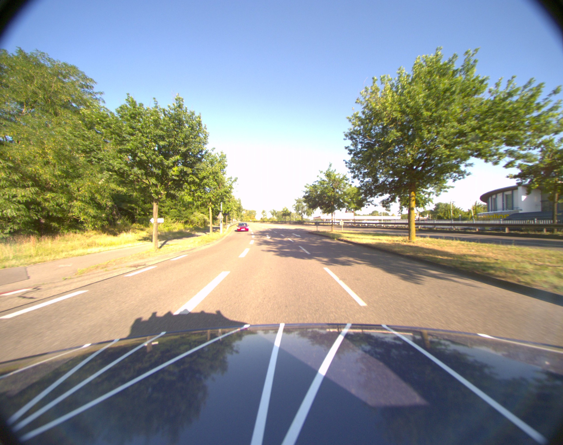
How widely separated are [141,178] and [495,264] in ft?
50.5

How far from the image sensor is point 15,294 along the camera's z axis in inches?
222

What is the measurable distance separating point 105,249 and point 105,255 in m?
1.99

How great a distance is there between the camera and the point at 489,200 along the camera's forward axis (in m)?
29.4

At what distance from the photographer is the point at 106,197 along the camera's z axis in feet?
57.5

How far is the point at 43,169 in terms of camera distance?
12.1 meters

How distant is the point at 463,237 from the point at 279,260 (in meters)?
14.9

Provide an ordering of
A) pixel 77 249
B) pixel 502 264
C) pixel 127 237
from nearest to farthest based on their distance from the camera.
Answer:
pixel 502 264, pixel 77 249, pixel 127 237

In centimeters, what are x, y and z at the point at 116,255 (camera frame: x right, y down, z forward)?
(-926, 169, 1100)

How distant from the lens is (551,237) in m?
12.0

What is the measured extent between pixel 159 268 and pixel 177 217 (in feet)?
95.7

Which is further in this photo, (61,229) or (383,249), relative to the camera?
(61,229)

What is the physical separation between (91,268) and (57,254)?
4.33 m

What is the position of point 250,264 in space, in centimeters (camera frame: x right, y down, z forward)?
(-131, 166, 821)

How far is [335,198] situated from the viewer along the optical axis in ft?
71.0

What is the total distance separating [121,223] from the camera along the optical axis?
2467 centimetres

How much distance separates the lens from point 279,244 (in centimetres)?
1500

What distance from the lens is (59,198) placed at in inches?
595

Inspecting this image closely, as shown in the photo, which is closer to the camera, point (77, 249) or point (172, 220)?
point (77, 249)

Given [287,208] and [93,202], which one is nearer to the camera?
[93,202]

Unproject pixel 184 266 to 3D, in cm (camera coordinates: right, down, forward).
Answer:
(-420, 179, 848)

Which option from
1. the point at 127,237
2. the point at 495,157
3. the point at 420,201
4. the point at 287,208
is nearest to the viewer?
the point at 495,157

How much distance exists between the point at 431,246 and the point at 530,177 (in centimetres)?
1027
